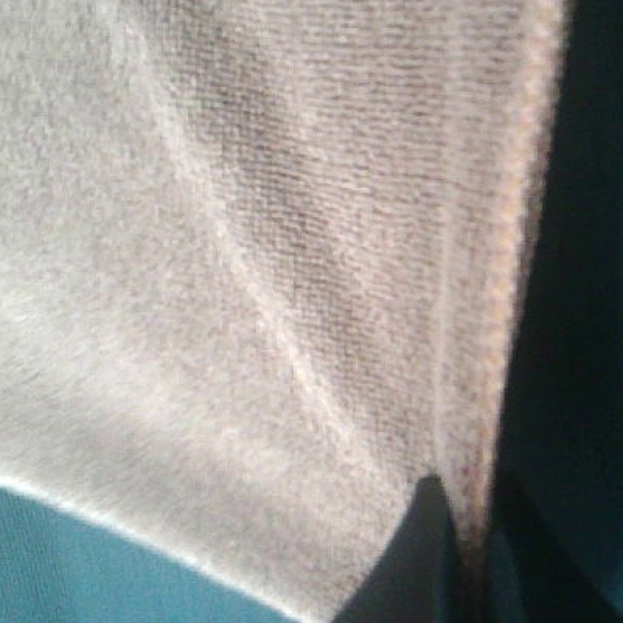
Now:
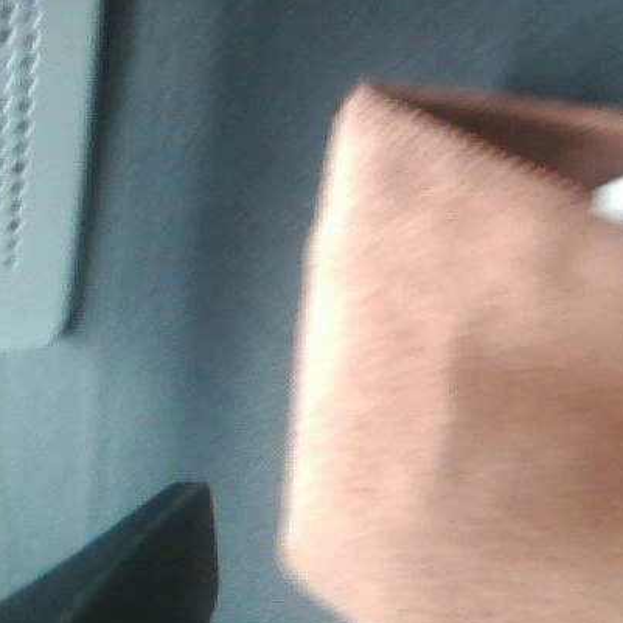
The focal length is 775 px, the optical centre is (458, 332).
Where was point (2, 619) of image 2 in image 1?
on the gripper
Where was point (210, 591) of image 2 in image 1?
on the gripper
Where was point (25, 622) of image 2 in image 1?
on the gripper
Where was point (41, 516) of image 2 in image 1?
out of view
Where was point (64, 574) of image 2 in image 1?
on the gripper
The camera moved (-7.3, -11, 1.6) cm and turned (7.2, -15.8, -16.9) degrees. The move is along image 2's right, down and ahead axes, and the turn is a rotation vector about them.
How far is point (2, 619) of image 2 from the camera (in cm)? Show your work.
Match in image 1: it moves with the camera, so can't triangulate
Estimated depth ~ 8.1 cm
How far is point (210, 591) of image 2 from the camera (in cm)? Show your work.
Match in image 1: it moves with the camera, so can't triangulate
Estimated depth ~ 11.7 cm
